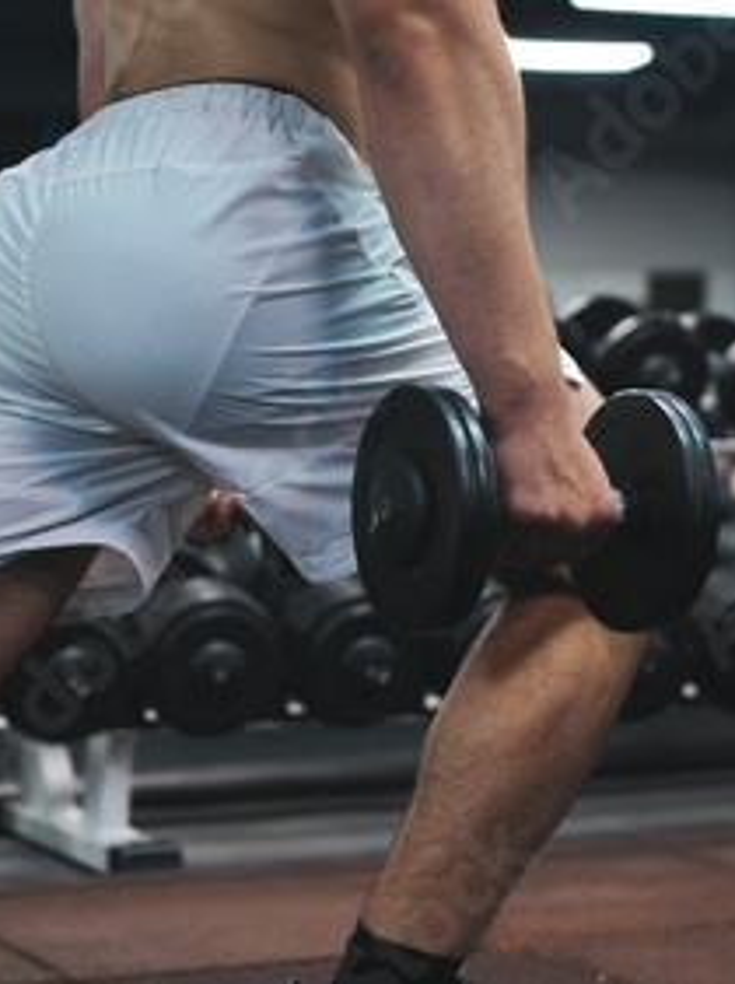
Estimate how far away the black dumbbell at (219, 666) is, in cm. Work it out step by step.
Edge pixels: (210, 577), (210, 736)
True size ≈ 23.3 cm
Size in pixels = 736 − 577 = 159 px
Focal length ≈ 2010 px
Depth = focal length × true size / size in pixels = 2010 × 23.3 / 159 = 294.5 cm
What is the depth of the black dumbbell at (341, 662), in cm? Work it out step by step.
Edge pixels: (350, 580), (350, 726)
True size ≈ 22.2 cm
Size in pixels = 726 − 580 = 146 px
Depth = focal length × true size / size in pixels = 2010 × 22.2 / 146 = 305.6 cm
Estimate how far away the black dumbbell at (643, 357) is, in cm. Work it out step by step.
Edge pixels: (560, 329), (709, 375)
True size ≈ 26.6 cm
Size in pixels = √((709 − 560)² + (375 − 329)²) = 156 px
Depth = focal length × true size / size in pixels = 2010 × 26.6 / 156 = 342.7 cm
